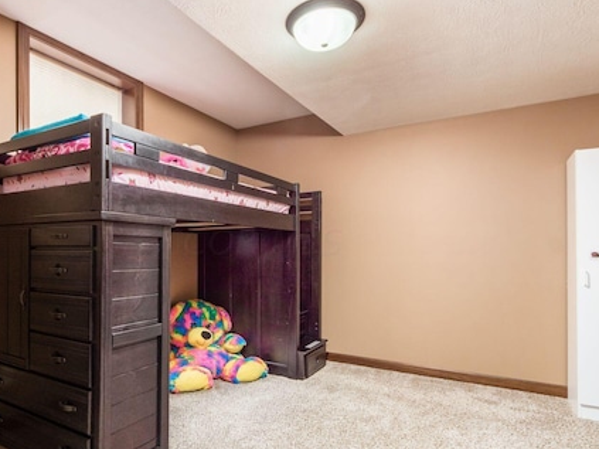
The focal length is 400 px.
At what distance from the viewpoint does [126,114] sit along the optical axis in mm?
3004

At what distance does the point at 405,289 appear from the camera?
351 cm

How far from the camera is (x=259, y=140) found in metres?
4.19

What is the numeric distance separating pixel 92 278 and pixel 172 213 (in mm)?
519

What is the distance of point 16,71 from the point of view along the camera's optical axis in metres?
2.16

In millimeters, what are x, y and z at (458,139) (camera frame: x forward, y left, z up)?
(3415, -1251, 677)

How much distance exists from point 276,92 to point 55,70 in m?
1.66

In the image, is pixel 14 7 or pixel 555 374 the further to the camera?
pixel 555 374

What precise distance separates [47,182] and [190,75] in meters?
1.57

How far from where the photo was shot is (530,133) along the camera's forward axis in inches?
127

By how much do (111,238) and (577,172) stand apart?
272 centimetres

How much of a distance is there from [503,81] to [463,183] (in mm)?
835

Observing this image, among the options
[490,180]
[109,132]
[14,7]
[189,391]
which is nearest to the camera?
[109,132]

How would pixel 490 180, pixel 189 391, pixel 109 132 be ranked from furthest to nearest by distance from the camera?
1. pixel 490 180
2. pixel 189 391
3. pixel 109 132

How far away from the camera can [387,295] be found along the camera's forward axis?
3.56m

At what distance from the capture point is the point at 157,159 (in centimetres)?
186

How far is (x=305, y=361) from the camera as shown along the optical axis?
3150mm

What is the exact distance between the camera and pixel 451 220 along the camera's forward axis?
11.2 ft

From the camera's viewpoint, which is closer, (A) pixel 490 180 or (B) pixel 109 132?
(B) pixel 109 132

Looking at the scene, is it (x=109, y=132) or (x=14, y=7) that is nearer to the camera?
(x=109, y=132)

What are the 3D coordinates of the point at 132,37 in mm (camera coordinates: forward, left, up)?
(2404, 1051, 1164)

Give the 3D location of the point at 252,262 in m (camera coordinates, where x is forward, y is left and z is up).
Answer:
(3.44, 0.43, -0.34)

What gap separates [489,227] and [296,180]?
1.71m
